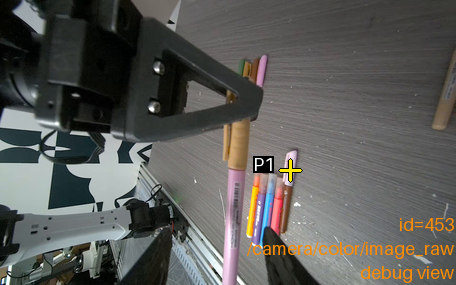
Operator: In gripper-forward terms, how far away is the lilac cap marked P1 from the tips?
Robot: 16.4 cm.
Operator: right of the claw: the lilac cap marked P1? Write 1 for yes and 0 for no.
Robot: 1
